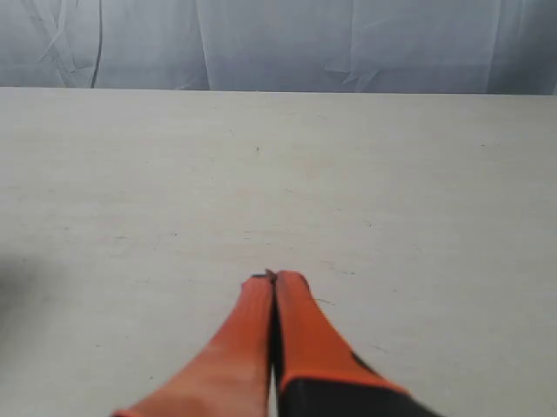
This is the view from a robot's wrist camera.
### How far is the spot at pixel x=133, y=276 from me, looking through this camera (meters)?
Approx. 0.358 m.

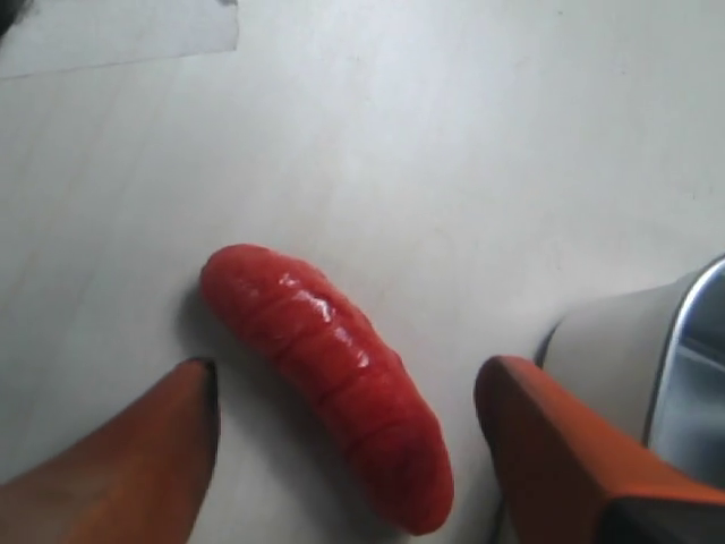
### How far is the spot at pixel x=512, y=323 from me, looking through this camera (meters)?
Approx. 0.188 m.

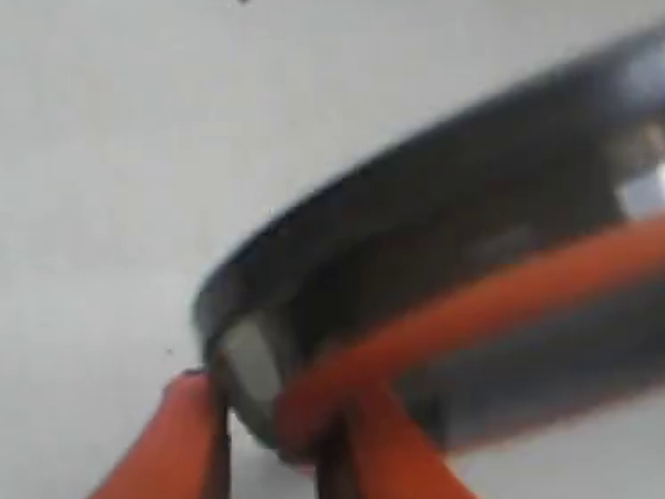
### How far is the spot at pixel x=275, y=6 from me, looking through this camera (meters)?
Approx. 0.162 m.

